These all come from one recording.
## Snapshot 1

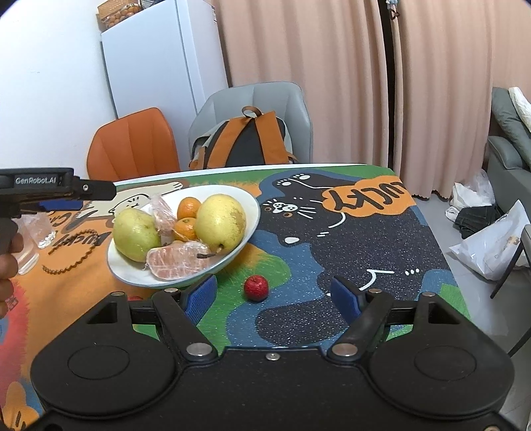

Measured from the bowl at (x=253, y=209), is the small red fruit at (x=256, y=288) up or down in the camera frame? down
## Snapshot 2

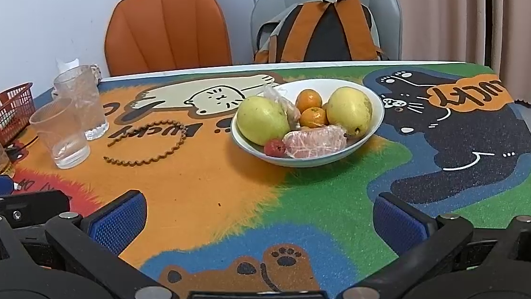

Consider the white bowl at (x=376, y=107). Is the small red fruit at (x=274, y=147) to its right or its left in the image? left
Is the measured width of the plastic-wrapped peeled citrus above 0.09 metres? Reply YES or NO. NO
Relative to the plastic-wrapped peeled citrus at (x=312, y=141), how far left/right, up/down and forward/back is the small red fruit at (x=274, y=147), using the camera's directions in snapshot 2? 0.046 metres left / 0.007 metres down / 0.002 metres forward
